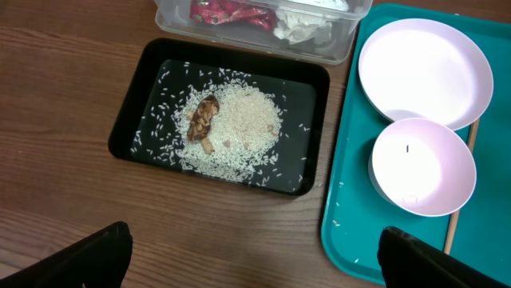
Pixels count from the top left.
image from the wrist: is it up or down to get on the chopstick at 448,241
Answer: down
Report the horizontal and vertical correction that brings the gripper in line with the white plate at 425,70.
Answer: 25.3 centimetres right and 0.2 centimetres up
From the camera, how far is the chopstick at 448,241?
Answer: around 32.2 centimetres
Does the end effector need a leftward or rightward shift to align with the chopstick at 448,241?
Answer: right
